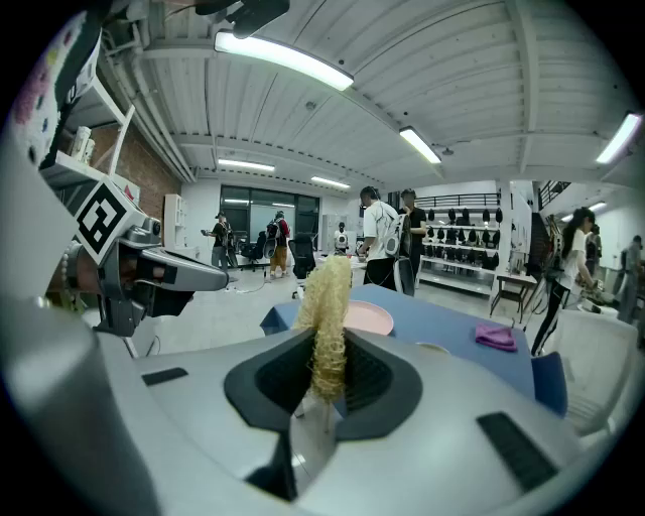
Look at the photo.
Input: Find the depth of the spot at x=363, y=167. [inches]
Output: Approx. 135.7 inches.
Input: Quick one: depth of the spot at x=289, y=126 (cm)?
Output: Approx. 199.7 centimeters.
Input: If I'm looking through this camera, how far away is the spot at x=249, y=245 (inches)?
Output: Approx. 162.2 inches.
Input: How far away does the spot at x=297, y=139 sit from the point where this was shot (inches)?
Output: Approx. 93.7 inches.
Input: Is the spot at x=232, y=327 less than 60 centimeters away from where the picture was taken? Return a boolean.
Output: False
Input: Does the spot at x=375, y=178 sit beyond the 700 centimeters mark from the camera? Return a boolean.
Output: False
